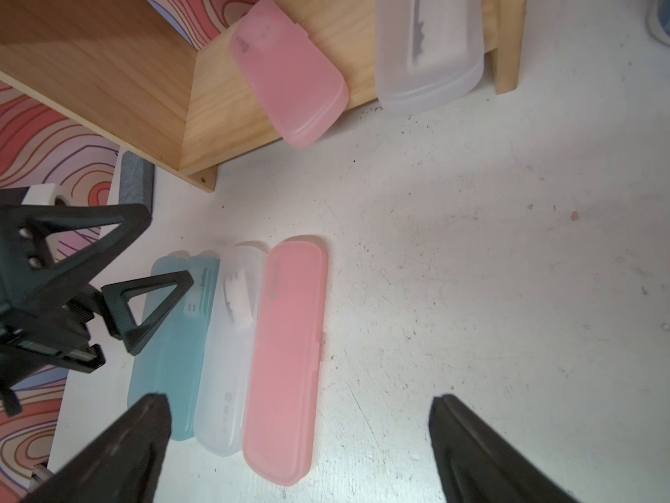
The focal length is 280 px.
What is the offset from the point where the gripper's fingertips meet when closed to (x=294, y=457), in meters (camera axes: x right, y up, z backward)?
(-0.029, -0.129, -0.166)

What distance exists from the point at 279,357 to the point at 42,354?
0.621ft

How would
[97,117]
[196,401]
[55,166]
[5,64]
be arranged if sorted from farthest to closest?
[55,166], [196,401], [97,117], [5,64]

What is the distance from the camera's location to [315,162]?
35.5cm

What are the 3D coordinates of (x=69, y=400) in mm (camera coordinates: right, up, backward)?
(-510, -268, -485)

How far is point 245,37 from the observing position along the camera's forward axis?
33.8 centimetres

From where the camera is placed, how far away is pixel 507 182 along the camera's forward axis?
0.831ft

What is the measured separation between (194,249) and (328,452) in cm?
32.0

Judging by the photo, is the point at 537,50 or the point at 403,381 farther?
the point at 537,50

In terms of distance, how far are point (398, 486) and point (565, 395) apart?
0.444 ft

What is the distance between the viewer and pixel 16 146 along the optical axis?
515 millimetres

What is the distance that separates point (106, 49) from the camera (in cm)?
29.8

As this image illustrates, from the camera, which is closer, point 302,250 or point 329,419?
point 329,419

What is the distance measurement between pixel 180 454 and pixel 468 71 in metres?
0.475

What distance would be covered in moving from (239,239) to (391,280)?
22.0 centimetres

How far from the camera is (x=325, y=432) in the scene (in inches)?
10.54

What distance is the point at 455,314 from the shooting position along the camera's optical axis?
9.65 inches

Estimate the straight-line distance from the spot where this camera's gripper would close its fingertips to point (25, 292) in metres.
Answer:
0.164

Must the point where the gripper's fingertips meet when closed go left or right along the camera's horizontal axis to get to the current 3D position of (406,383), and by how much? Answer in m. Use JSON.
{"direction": "right", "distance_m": 0.070}

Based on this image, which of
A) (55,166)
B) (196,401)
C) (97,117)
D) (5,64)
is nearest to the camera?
(5,64)

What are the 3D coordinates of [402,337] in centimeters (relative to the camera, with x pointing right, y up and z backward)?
(5.8, -7.1, -25.8)

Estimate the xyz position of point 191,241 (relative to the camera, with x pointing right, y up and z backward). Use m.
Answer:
(-0.233, 0.015, -0.429)

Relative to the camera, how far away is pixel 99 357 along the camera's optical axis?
0.216 metres

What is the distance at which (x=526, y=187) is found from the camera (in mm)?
246

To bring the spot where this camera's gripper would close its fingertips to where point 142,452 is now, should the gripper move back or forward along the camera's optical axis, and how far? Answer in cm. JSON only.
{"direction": "back", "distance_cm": 1.7}

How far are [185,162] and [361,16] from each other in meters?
0.270
